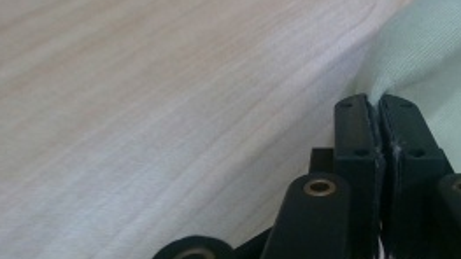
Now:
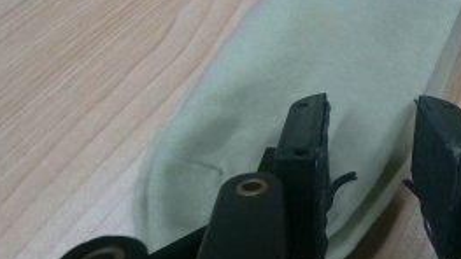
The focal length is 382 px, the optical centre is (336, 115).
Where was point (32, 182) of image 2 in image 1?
[262, 108]
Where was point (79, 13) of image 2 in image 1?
out of view
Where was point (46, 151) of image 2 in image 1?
[272, 86]
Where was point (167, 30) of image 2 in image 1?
[368, 12]
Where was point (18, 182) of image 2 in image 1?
[250, 106]
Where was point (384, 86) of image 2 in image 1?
out of view
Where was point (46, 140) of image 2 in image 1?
[272, 77]
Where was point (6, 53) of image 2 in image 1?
out of view
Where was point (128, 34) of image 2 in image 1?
[337, 7]
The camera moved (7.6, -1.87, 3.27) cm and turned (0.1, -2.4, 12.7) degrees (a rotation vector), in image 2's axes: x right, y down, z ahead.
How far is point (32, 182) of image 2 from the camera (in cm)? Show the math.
Same point in image 1: (262, 108)
Lens distortion: small
Without the rotation = (262, 108) rotated by (-0.1, 2.4, -12.7) degrees = (279, 123)
Shift in x = 279 − 32 = 247 px
Pixels from centre = 279 − 336 = -57 px
Depth = (focal length × move right − pixels from centre × move ahead) ÷ shift = (382 × 7.6 − (-57) × 3.27) ÷ 247 = (2903.2 − (-186.39)) ÷ 247 = 3089.59 ÷ 247 = 12.5 cm
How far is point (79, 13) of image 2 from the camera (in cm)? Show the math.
Same point in image 1: out of view, so can't triangulate
Depth ≈ 14.9 cm
